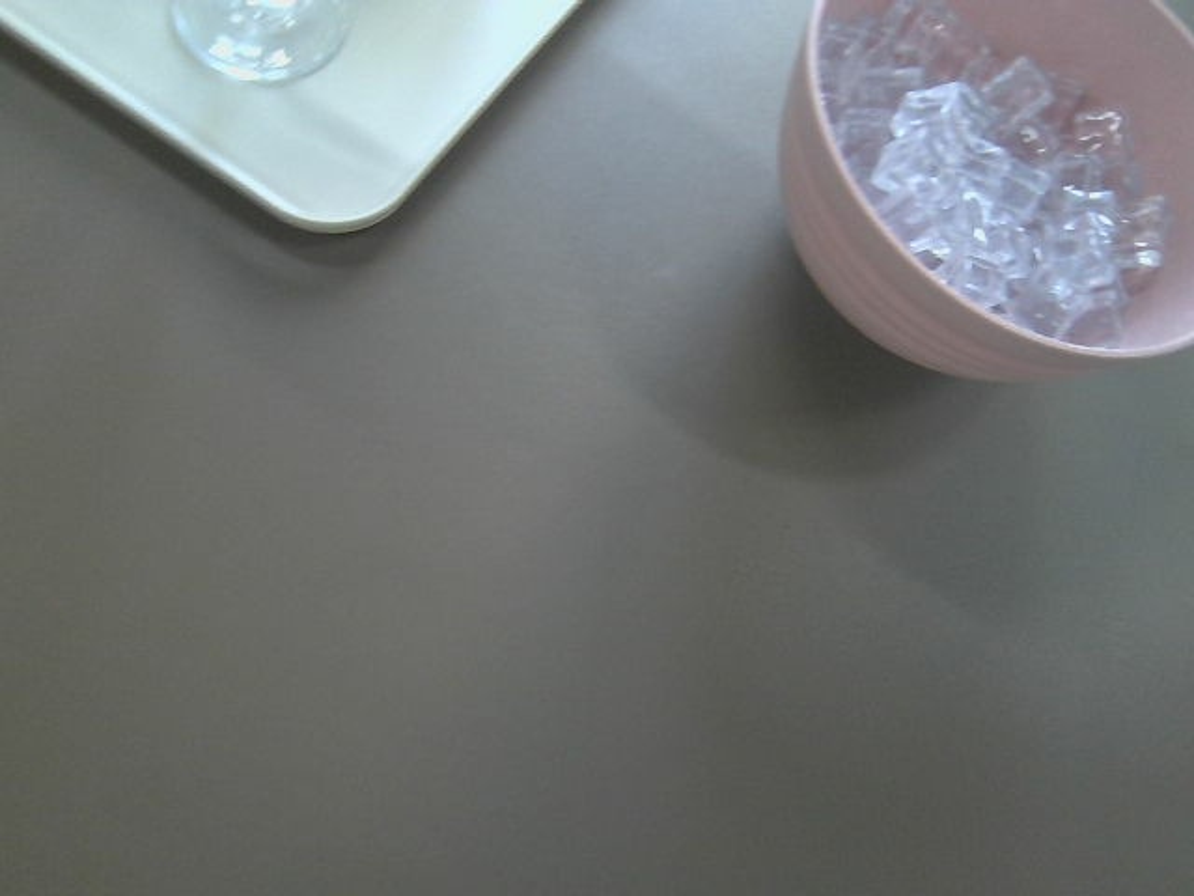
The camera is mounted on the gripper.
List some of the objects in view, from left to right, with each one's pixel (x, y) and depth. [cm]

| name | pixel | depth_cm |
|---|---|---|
| white tray | [338, 148] | 34.9 |
| clear ice cube | [984, 66] | 39.3 |
| clear ice cube | [1019, 92] | 39.0 |
| clear ice cube | [1038, 140] | 38.8 |
| clear ice cube | [1047, 305] | 36.0 |
| clear ice cube | [1068, 94] | 39.3 |
| clear ice cube | [1077, 251] | 37.0 |
| clear ice cube | [1082, 172] | 38.5 |
| clear ice cube | [1096, 131] | 38.9 |
| clear ice cube | [1099, 323] | 35.8 |
| pink bowl | [1135, 56] | 37.8 |
| clear ice cube | [1140, 236] | 37.3 |

